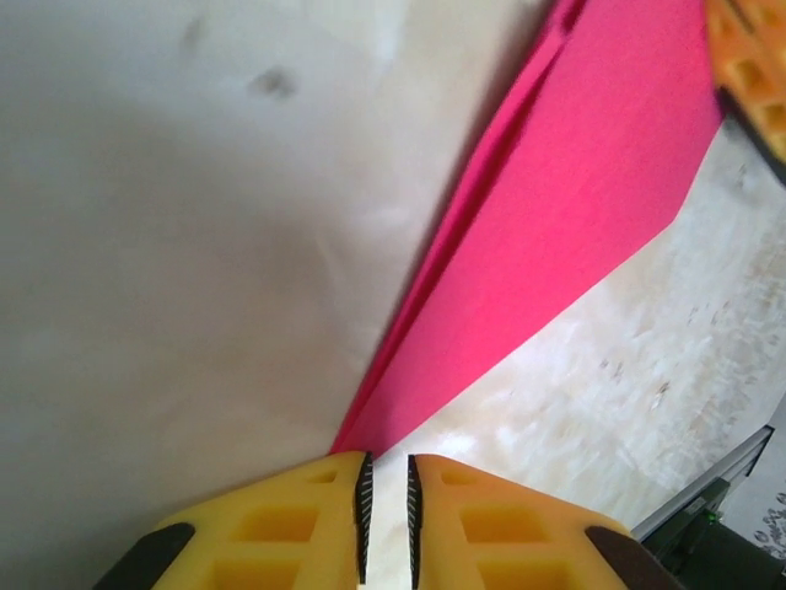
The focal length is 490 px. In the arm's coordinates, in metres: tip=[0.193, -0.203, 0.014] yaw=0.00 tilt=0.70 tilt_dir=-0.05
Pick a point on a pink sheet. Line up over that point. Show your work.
Pink sheet: pixel (585, 160)
Spot straight below the gripper: (374, 462)
Offset right in the image ≈ 0.055 m
Offset up in the image ≈ 0.053 m
Image right, in the arm's axes = (cos(yaw), sin(yaw)) = (cos(0.00), sin(0.00)) = (1.000, 0.000)
Image up, in the arm's axes = (-sin(yaw), cos(yaw)) = (0.000, 1.000)
Move = offset right · image right + offset up · image up = 0.055 · (1.000, 0.000) + 0.053 · (0.000, 1.000) = (0.055, 0.053) m
New position = tip + move = (0.193, -0.203) + (0.055, 0.053) = (0.248, -0.150) m
Length of the move = √(0.055² + 0.053²) = 0.076 m
Lined up before the move (within 0.02 m)? 0.076 ≥ 0.02, so no
